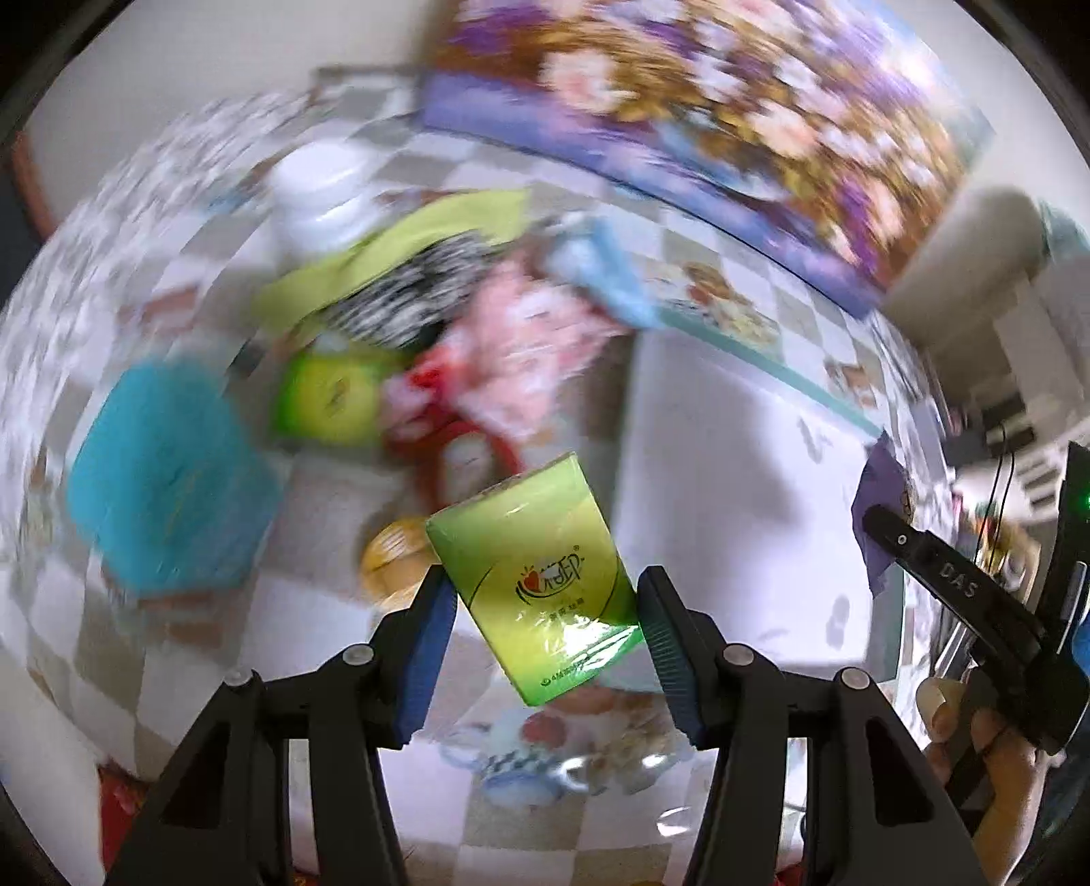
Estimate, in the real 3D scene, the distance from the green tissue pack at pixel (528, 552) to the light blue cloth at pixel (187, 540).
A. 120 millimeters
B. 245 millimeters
A
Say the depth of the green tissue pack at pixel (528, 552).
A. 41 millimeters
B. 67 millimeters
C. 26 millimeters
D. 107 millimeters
D
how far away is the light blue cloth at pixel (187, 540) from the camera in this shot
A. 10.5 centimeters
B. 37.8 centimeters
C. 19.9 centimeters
A
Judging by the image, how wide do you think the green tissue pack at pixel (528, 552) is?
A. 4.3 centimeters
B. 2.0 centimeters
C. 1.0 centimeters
A
